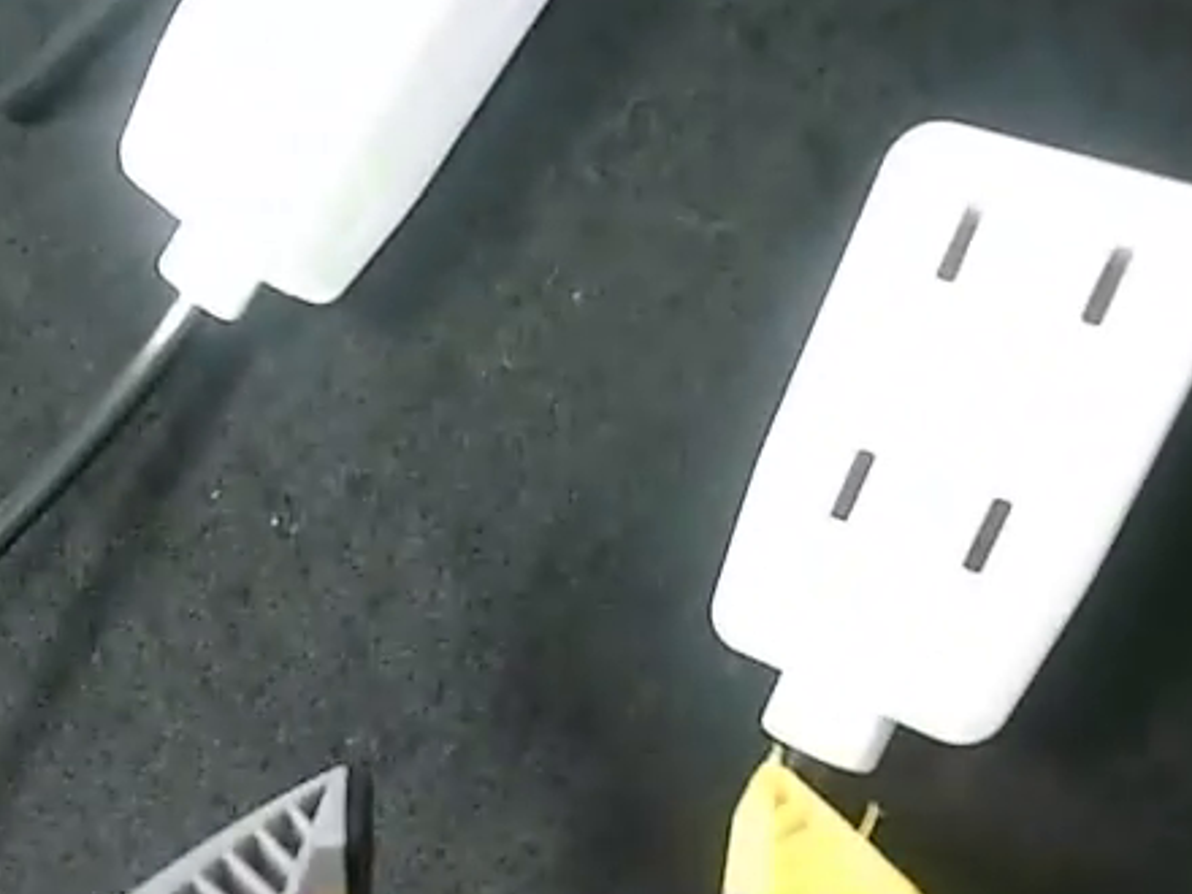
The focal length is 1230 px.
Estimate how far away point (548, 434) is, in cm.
14.0
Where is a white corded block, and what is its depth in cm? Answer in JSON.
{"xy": [329, 104], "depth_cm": 13.0}
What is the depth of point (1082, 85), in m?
0.121
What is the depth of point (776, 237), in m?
0.131
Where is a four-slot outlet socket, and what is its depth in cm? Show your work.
Location: (979, 429)
Edges: (800, 749), (1095, 158)
Apparent size = √((1095 - 800)² + (749 - 158)²) = 661 px
Physical size ≈ 5.6 cm
Distance from the camera = focal length · physical size / apparent size = 1230 · 5.6 / 661 = 10.4 cm
